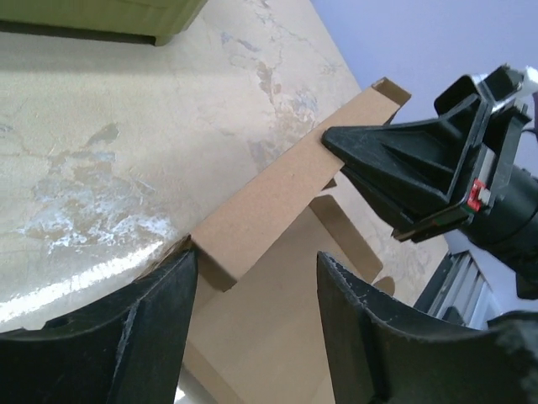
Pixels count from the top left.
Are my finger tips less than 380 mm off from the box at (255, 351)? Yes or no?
yes

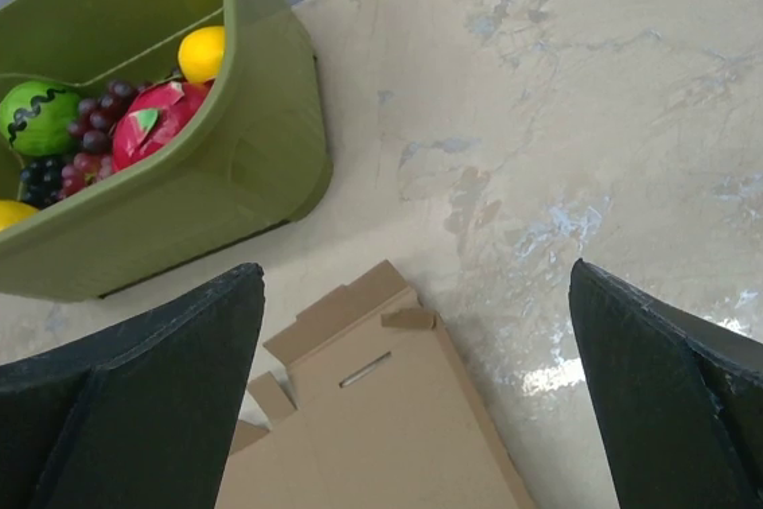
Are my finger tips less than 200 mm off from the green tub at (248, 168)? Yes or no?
no

